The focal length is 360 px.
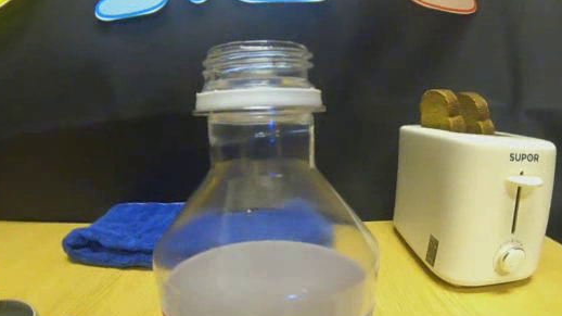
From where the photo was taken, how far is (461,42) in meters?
0.505

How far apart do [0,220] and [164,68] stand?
1.587ft

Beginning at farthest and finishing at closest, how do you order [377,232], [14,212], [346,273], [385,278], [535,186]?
1. [14,212]
2. [377,232]
3. [385,278]
4. [535,186]
5. [346,273]

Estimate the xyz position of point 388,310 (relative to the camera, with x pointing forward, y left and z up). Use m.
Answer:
(0.260, -0.095, -0.145)

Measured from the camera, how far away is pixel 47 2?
18.48 inches

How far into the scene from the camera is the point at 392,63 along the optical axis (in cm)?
50.3

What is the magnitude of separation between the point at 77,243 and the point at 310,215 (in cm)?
39.7

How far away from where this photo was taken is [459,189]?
28.3 cm

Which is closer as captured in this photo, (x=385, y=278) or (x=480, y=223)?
(x=480, y=223)

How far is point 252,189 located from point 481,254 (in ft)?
0.928

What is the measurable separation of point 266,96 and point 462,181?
260mm

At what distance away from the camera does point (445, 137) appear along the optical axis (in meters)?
0.309

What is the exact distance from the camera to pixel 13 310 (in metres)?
0.159

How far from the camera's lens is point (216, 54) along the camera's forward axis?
0.087m

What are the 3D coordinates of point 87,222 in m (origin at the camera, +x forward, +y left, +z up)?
(0.536, 0.344, -0.118)

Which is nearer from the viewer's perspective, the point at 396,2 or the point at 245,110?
the point at 245,110

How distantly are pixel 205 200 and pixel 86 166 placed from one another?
1.728 ft

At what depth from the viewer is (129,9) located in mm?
473

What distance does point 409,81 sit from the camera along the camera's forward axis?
0.507 metres

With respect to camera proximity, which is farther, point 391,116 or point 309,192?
point 391,116

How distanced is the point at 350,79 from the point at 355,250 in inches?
18.01

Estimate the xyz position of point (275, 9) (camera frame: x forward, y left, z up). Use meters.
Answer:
(0.486, 0.007, 0.260)

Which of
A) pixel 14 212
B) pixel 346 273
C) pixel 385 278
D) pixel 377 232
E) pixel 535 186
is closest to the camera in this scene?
pixel 346 273
